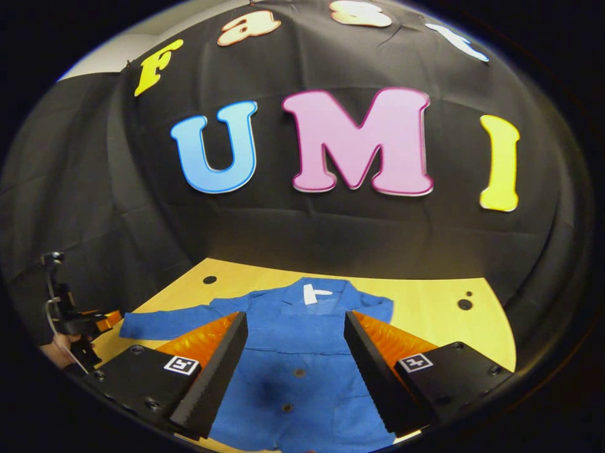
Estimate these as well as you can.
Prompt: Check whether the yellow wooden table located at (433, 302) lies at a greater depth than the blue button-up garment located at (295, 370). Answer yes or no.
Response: yes

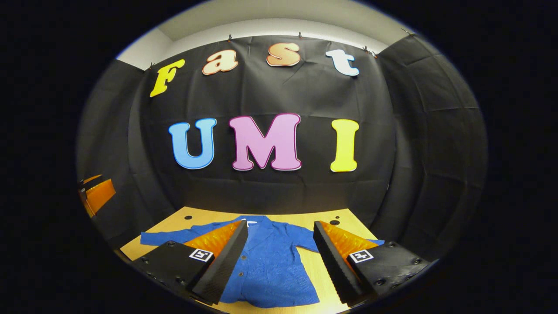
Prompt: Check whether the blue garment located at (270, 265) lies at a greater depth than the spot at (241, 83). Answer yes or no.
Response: no

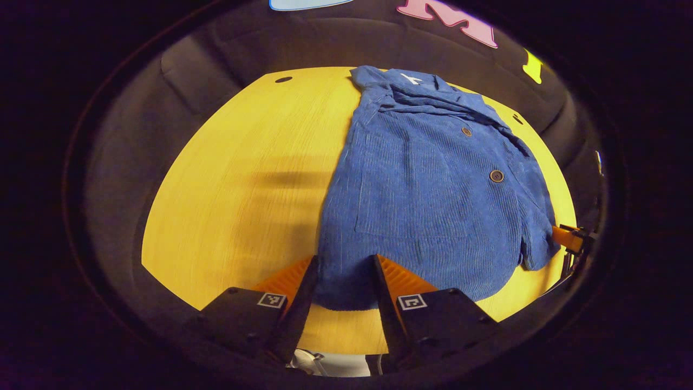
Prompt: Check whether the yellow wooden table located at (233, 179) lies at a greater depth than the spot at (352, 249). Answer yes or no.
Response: yes

